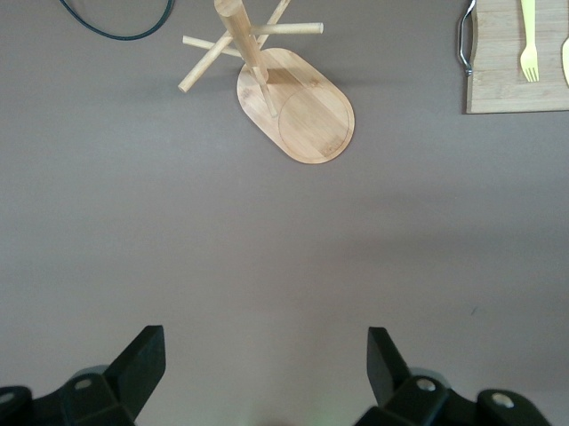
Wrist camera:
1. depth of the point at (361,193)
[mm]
The distance from the camera to the point at (361,193) is 615 millimeters.
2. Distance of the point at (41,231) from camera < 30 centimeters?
No.
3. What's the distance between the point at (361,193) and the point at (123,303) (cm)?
As the crow flies, the point at (361,193) to the point at (123,303) is 49.7 centimeters.
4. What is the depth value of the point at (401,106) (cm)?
The point at (401,106) sits 58.9 centimeters from the camera.
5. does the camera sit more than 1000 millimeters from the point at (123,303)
No.
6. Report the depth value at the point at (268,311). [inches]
In this image, the depth of the point at (268,311) is roughly 25.9 inches.
